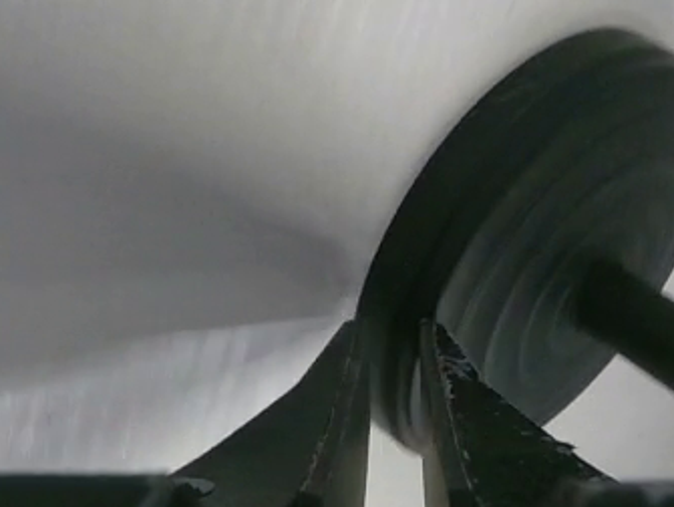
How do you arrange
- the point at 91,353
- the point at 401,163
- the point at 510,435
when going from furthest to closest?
the point at 401,163, the point at 91,353, the point at 510,435

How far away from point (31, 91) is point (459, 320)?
96mm

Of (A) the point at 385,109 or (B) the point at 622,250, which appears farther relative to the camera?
(B) the point at 622,250

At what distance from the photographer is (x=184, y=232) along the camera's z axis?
11.4cm

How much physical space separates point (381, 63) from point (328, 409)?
54 millimetres

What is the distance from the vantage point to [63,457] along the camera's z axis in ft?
0.404

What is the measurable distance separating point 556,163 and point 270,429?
0.088 meters

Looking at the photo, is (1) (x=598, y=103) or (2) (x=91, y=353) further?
(1) (x=598, y=103)

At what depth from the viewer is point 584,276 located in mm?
186

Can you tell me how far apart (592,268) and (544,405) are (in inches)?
1.69

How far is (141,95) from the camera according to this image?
0.099 m

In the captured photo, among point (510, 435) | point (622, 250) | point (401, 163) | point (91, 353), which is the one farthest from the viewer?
point (622, 250)

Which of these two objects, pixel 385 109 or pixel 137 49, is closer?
pixel 137 49

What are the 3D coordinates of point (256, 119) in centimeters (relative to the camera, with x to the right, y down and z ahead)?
(-1.1, -1.9, 11.1)

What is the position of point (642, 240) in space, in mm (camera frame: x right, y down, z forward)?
(78, -3, 195)

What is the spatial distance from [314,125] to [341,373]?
3.7 centimetres

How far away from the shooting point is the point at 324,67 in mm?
114

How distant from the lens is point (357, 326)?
13.9 centimetres

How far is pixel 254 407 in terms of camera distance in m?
0.148

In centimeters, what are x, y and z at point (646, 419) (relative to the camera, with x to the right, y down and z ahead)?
(13.4, 7.2, 33.1)

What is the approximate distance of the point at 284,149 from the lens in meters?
0.117

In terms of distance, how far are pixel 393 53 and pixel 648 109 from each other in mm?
74

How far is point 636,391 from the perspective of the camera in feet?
0.972
